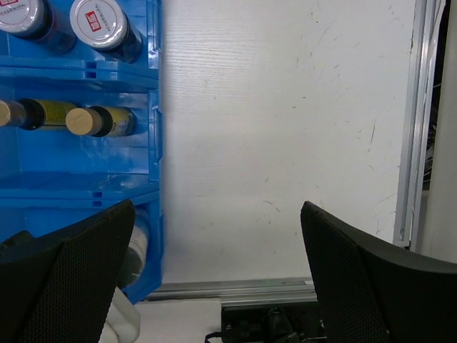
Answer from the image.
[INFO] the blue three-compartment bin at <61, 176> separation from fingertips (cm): 35.2
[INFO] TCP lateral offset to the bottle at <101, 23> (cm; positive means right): -14.2
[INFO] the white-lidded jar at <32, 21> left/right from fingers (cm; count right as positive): -21.7
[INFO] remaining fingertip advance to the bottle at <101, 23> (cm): 25.4
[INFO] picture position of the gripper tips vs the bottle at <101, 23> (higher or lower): lower
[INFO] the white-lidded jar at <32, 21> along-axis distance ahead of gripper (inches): 9.8
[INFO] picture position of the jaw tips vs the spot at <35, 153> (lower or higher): lower
